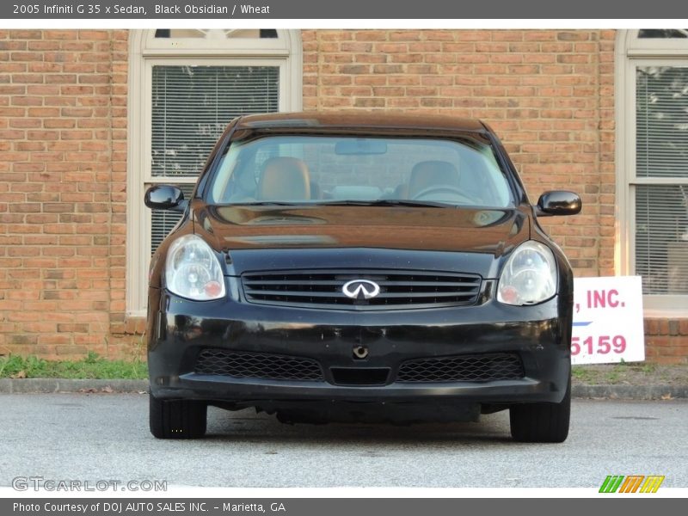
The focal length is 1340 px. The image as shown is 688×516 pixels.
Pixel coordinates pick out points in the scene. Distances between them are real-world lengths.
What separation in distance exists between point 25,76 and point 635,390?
19.5 feet

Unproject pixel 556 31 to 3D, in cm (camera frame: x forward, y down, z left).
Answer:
(1192, -201, -189)

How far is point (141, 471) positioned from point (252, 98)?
7.08 metres

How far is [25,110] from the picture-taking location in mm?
11930

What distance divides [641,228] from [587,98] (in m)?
1.31

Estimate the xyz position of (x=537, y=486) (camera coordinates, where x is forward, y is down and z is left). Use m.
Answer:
(5.27, 0.90, -0.76)

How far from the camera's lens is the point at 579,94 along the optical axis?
39.1 ft

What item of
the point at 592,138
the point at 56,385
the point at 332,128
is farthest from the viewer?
the point at 592,138

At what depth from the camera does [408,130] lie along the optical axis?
779 centimetres

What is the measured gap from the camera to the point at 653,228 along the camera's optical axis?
40.1 feet

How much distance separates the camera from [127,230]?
12.0 metres

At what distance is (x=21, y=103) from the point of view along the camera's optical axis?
11.9 metres

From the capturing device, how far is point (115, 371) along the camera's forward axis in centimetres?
1048

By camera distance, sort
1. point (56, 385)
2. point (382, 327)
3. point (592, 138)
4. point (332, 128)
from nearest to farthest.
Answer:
1. point (382, 327)
2. point (332, 128)
3. point (56, 385)
4. point (592, 138)

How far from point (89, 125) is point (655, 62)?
5.12 m

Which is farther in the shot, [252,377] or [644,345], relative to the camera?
[644,345]

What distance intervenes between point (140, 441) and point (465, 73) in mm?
6130

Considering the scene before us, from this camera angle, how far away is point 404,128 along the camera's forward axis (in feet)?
25.5

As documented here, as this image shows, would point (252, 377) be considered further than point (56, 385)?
No

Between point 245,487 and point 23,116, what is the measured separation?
24.7 feet

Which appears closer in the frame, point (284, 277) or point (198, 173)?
point (284, 277)

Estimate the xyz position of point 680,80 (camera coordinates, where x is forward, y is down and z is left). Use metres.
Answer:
(12.23, -1.62, -3.06)

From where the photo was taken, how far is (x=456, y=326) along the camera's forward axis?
20.1 feet
